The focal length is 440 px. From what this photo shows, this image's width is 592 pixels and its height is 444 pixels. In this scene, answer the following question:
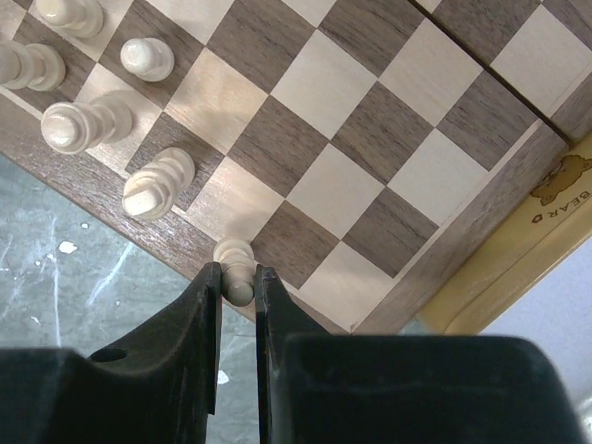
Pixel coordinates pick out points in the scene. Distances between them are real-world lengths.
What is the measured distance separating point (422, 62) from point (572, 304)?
0.153 meters

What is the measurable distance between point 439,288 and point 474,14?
113 mm

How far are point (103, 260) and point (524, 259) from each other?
19.0cm

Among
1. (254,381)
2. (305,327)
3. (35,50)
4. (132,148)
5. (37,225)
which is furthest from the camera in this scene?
(254,381)

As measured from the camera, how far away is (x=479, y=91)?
0.582 ft

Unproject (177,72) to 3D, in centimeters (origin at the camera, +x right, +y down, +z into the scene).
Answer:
(-4.6, -5.8, 16.6)

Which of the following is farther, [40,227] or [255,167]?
[40,227]

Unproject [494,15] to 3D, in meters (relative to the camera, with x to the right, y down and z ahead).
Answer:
(0.074, -0.078, 0.170)

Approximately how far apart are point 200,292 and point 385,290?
4.33 inches

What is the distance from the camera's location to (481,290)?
184mm

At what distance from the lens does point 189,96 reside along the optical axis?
169 mm

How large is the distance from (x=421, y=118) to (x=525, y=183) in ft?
0.176

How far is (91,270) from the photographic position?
0.212m

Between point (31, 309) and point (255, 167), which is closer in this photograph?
point (255, 167)

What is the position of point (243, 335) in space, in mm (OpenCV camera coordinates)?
(-28, 60, 229)

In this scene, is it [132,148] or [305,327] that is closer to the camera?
[305,327]

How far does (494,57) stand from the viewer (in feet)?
0.572

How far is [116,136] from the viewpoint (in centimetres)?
16.2

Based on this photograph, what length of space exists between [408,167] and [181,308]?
0.392 feet

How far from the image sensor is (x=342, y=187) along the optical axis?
0.605ft

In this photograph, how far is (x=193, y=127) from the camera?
0.173 meters

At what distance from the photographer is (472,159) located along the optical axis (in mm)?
185

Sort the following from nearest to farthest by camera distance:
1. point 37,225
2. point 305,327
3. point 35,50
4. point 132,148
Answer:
point 305,327 < point 35,50 < point 132,148 < point 37,225
